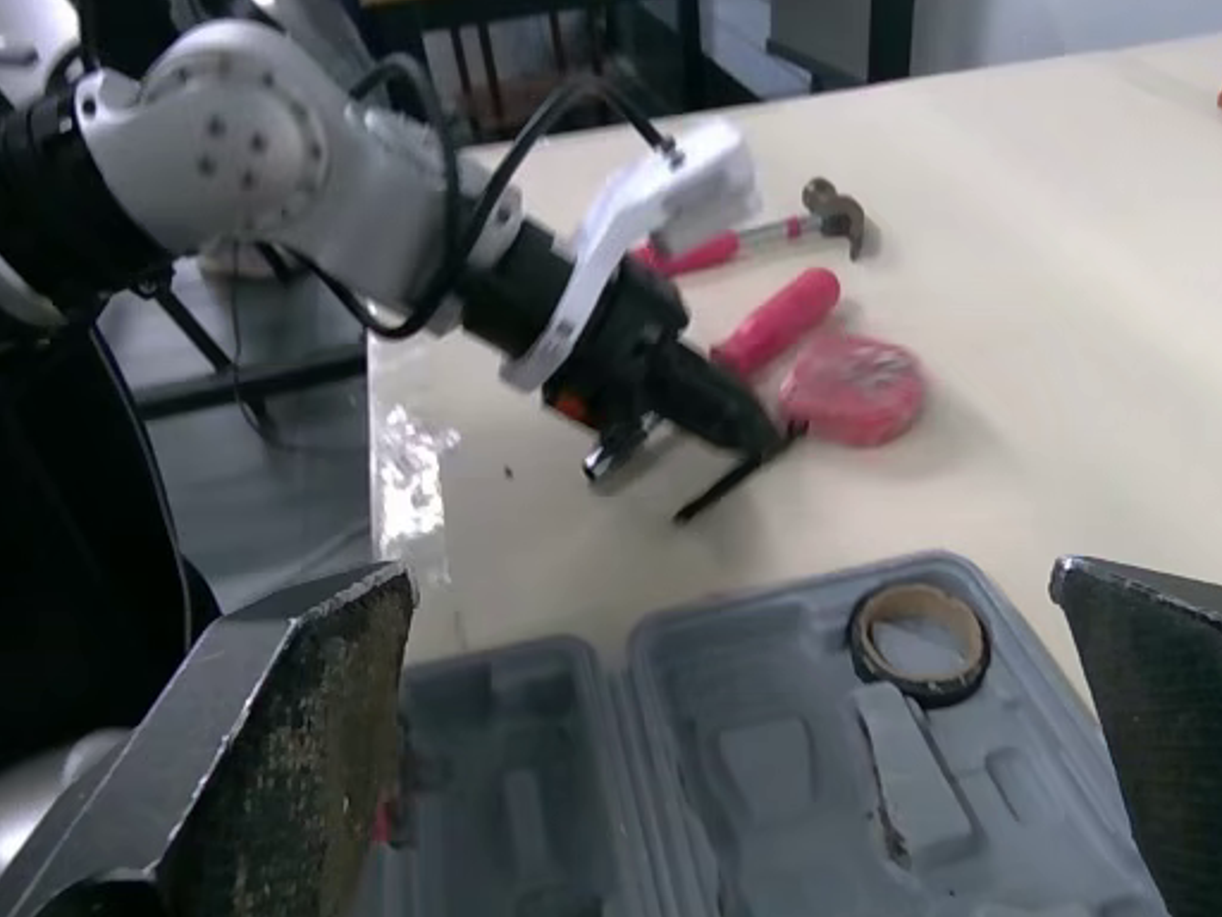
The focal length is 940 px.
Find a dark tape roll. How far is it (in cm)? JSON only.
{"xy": [912, 600], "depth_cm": 30.7}
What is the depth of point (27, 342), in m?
0.313
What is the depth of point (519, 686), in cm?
28.8
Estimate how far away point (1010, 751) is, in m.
0.266
